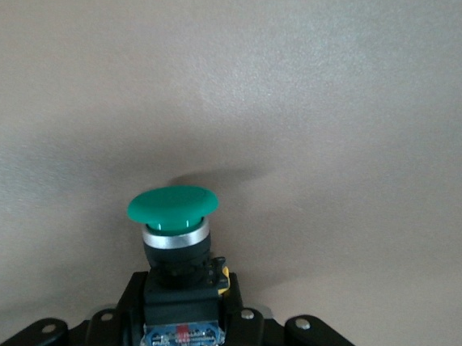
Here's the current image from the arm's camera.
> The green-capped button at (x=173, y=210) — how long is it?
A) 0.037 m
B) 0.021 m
A)
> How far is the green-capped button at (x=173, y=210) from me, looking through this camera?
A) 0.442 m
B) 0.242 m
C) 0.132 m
C)
